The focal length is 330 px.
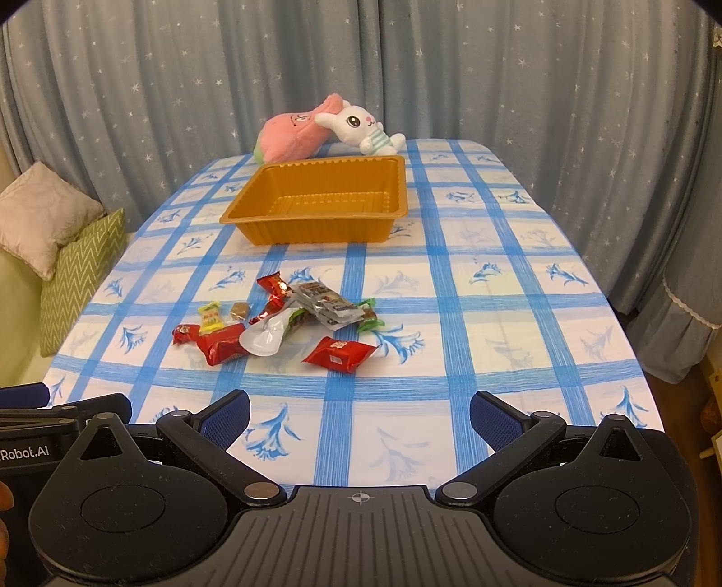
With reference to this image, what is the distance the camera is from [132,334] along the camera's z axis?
389 millimetres

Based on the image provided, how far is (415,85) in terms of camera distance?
743 mm

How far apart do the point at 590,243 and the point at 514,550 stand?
138.6 cm

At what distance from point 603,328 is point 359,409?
304mm

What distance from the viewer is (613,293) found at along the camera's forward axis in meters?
1.238

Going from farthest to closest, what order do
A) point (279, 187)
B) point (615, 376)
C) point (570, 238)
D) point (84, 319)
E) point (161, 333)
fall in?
1. point (570, 238)
2. point (279, 187)
3. point (84, 319)
4. point (161, 333)
5. point (615, 376)

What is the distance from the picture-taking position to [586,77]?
0.683 metres

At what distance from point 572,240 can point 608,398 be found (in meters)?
1.098

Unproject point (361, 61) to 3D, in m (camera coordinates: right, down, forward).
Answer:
(0.005, -0.664, 0.715)

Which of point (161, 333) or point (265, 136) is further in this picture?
point (265, 136)

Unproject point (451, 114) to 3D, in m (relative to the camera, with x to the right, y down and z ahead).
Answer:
(0.267, -0.578, 0.842)

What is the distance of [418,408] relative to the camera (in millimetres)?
294

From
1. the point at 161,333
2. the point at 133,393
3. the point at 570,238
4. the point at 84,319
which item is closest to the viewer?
the point at 133,393

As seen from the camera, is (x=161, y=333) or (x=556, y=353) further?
(x=161, y=333)

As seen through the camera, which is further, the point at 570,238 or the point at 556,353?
the point at 570,238

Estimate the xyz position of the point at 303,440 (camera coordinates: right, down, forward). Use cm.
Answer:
(-5.0, 11.2, 28.1)

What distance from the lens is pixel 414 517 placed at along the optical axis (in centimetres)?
5.0

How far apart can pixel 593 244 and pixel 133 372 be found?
1.429 m

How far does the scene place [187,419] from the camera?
86mm

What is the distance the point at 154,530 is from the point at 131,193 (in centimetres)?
139.7

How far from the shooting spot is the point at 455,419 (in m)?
0.282

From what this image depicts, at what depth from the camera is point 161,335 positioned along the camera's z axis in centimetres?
38.5

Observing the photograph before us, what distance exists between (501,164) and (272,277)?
60.4 cm
